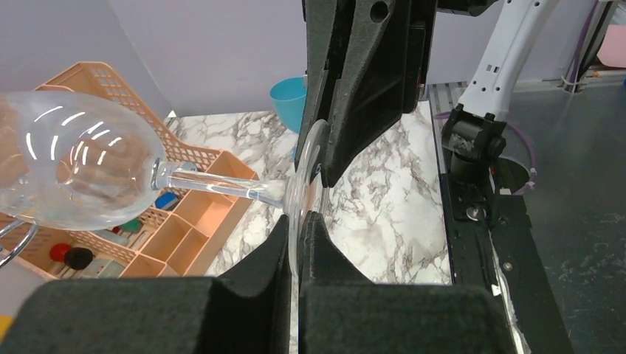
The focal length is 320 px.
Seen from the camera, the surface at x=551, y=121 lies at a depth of 64 cm.
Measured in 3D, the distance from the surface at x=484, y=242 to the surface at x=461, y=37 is 47 cm.
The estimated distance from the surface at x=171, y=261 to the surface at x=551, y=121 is 77 cm.
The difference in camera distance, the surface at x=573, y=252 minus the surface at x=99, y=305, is 43 cm.
